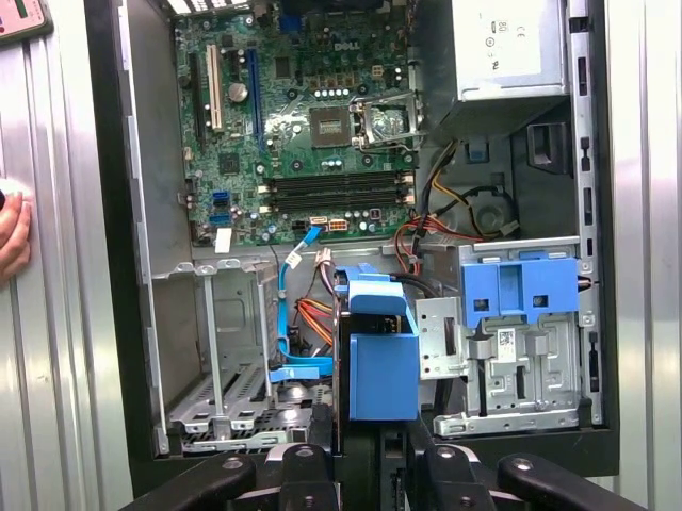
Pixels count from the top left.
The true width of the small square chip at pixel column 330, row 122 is 4.1 cm.
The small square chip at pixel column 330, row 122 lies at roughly 44.0 cm from the camera.
